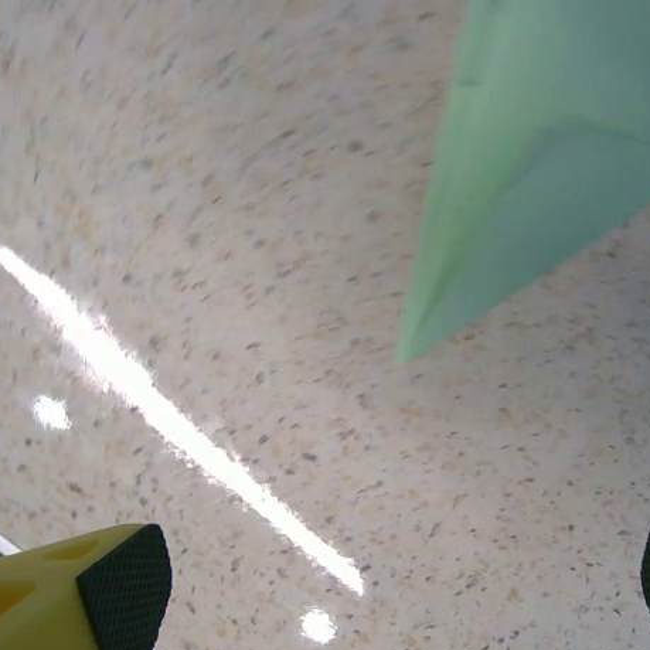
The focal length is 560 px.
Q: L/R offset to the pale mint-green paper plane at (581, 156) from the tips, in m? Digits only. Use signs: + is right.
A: +0.062
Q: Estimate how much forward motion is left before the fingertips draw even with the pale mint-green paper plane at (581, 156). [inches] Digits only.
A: 5.3
